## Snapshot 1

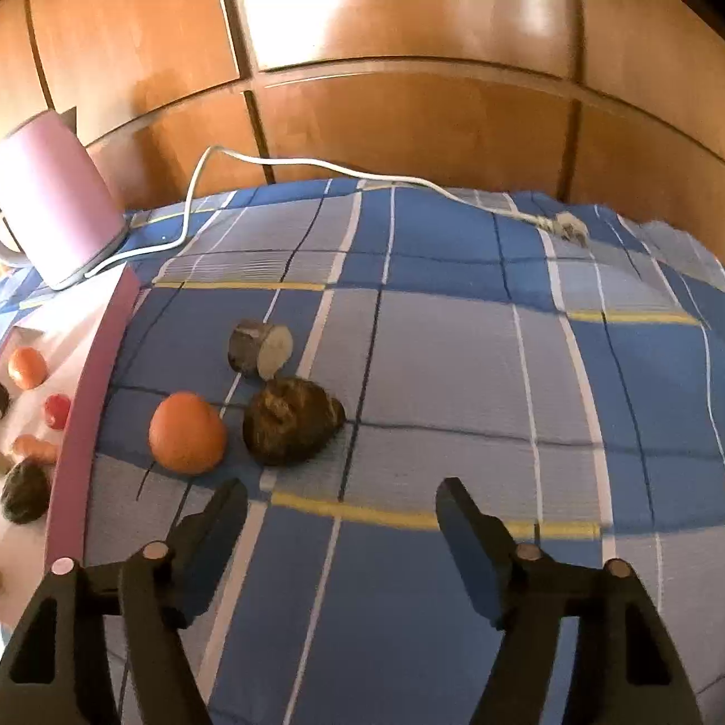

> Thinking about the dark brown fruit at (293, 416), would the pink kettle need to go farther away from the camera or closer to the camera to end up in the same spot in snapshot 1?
closer
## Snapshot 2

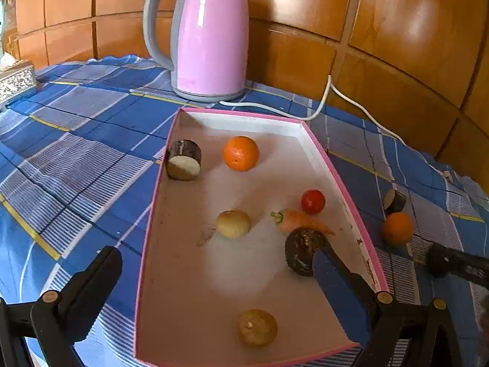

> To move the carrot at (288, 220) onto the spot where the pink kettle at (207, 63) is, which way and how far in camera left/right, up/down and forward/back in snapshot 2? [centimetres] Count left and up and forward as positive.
(7.7, 22.8, 15.7)
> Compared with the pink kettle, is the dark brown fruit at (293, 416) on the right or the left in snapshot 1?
right
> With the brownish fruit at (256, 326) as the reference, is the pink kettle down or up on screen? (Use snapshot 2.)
up
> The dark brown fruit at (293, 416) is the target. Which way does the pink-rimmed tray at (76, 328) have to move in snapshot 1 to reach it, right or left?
right
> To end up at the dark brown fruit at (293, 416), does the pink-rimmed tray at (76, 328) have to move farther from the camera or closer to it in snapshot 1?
closer
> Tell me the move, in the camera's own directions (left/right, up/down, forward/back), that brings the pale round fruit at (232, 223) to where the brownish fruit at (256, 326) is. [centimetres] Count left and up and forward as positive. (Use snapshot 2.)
(-1.2, -5.4, -6.3)
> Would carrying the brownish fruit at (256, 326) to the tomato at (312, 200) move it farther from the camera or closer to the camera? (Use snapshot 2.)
farther
